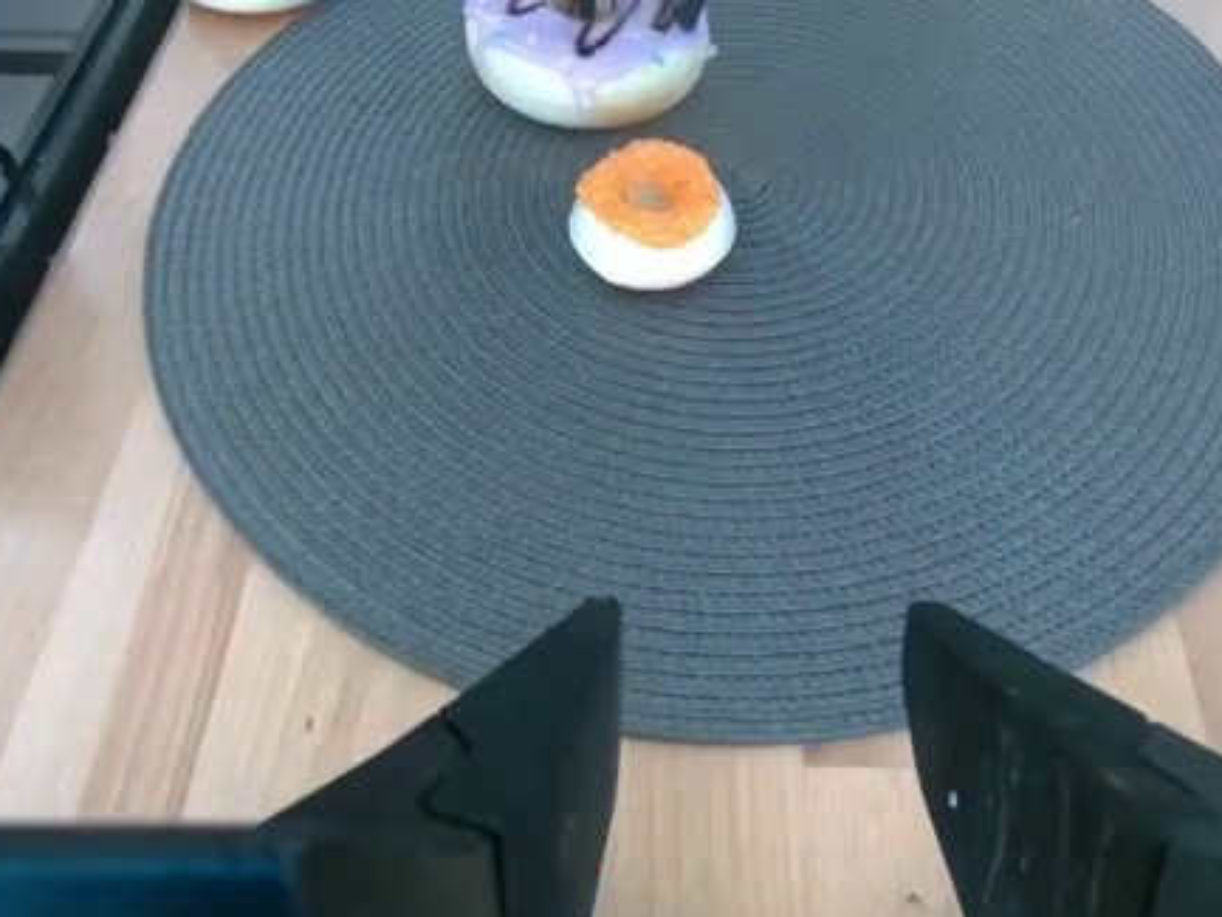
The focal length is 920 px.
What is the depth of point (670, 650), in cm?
22.1
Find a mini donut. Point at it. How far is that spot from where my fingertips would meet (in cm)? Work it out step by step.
Where the fingertips would meet: at (775, 665), depth ~ 10.9 cm
Mini donut: at (650, 224), depth ~ 25.8 cm
Ahead = object depth - fingertip depth = 25.8 - 10.9 = 14.9 cm
Right of the fingertips ~ -2.0 cm
Down from the fingertips ~ -9.8 cm
Straight-line distance = sqrt(ahead**2 + right**2 + down**2) = sqrt(14.9**2 + (-2.0)**2 + (-9.8)**2) = 17.9 cm
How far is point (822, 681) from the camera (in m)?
0.217
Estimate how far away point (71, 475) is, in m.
0.250
